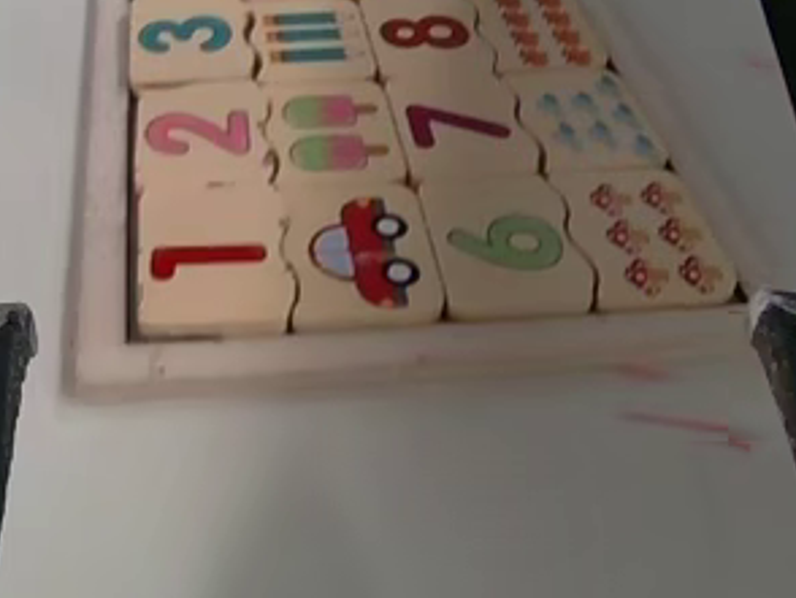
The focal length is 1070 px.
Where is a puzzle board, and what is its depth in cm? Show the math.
Position in the image: (383, 158)
Endpoints: (88, 137), (662, 119)
Apparent span = sqrt((662 - 88)^2 + (137 - 119)^2) = 574 px
Real span ≈ 12.6 cm
Depth = focal length * real span / apparent span = 1070 * 12.6 / 574 = 23.5 cm
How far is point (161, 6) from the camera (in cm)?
26.1
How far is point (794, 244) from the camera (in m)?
0.213
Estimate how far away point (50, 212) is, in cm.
21.0
